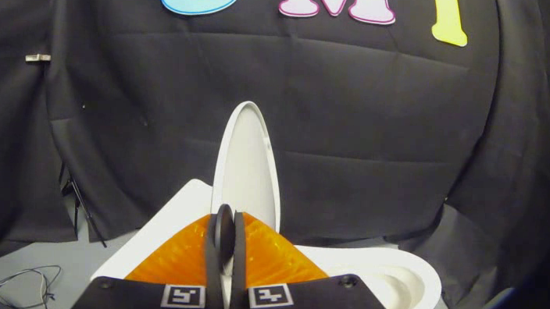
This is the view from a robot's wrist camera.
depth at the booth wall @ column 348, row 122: 74.6 cm.
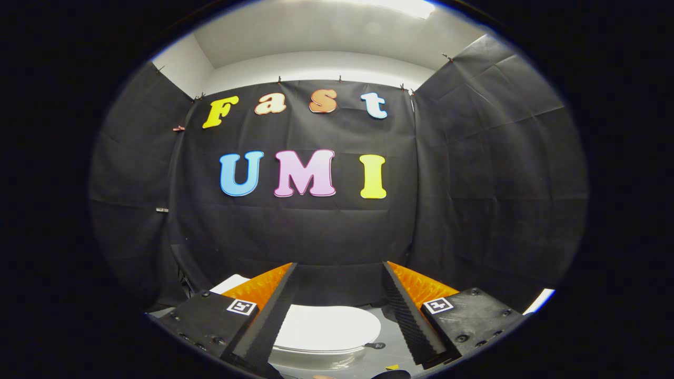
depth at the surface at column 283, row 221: 91.5 cm.
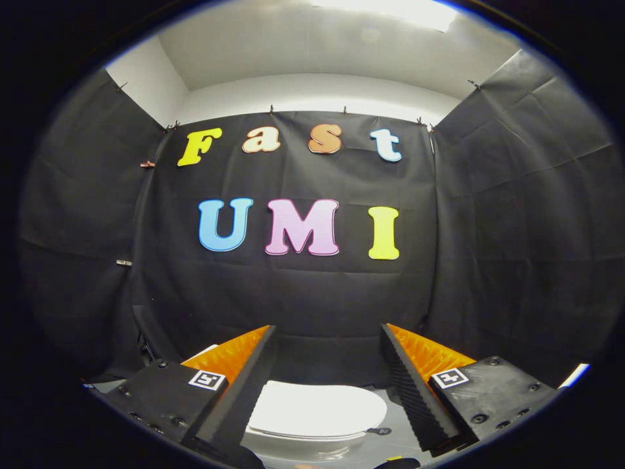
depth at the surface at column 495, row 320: 59.2 cm.
